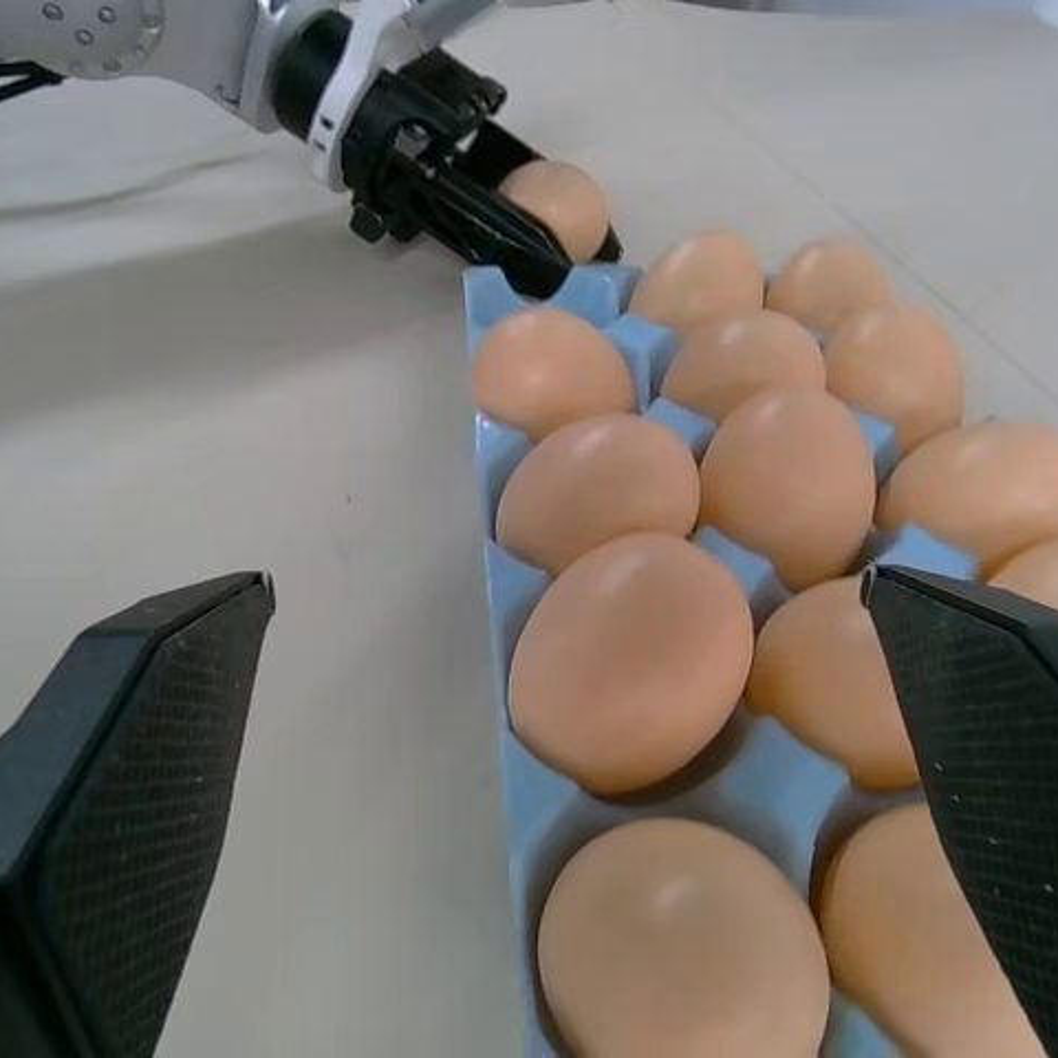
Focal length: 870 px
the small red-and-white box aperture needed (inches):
Not visible.
